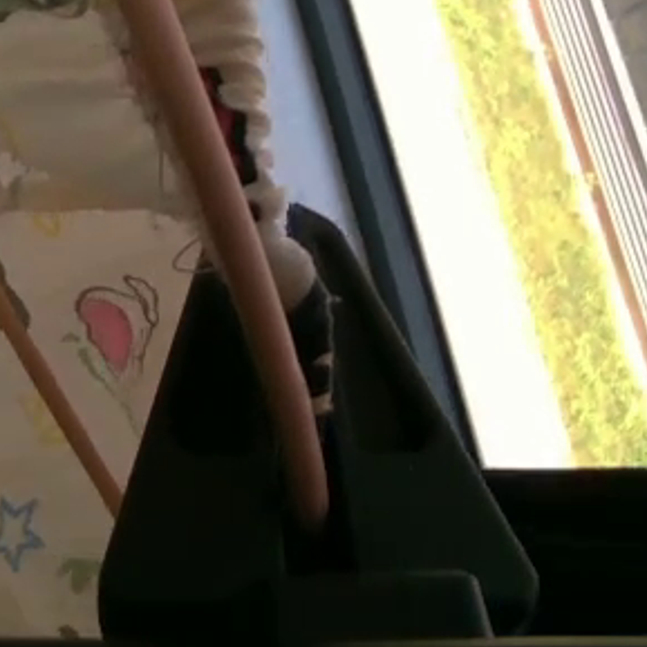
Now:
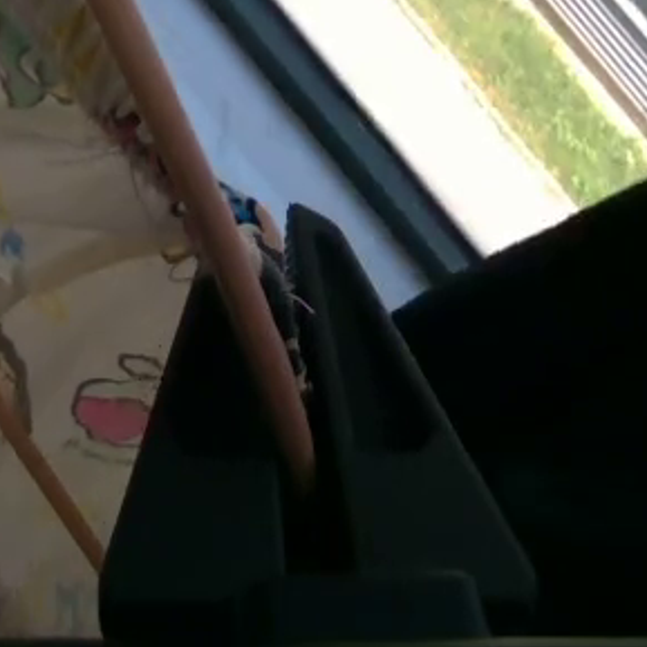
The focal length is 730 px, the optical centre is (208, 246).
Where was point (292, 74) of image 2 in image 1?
[352, 191]
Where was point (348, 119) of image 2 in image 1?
[386, 255]
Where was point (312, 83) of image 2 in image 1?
[367, 207]
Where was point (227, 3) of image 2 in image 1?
[321, 101]
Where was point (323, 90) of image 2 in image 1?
[375, 218]
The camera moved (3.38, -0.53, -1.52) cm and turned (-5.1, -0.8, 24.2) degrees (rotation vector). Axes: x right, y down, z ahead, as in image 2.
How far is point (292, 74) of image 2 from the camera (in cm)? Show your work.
Same point in image 1: (352, 191)
Lens distortion: small
With the camera's turn undone = (352, 191) rotated by (5.1, 0.8, -24.2) degrees = (315, 69)
Disparity in x = 315 - 292 = 23 px
Pixels from centre = 315 - 208 = 107 px
Depth = (focal length · move right - pixels from centre · move ahead) / disparity = (730 · 3.38 - 107 · (-1.52)) / 23 = (2467.4 - (-162.64)) / 23 = 2630.04 / 23 = 114.3 cm
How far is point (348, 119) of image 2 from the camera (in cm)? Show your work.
Same point in image 1: (386, 255)
Lens distortion: small
With the camera's turn undone = (386, 255) rotated by (5.1, 0.8, -24.2) degrees = (372, 115)
Disparity in x = 372 - 348 = 24 px
Pixels from centre = 372 - 208 = 164 px
Depth = (focal length · move right - pixels from centre · move ahead) / disparity = (730 · 3.38 - 164 · (-1.52)) / 24 = (2467.4 - (-249.28)) / 24 = 2716.68 / 24 = 113.2 cm
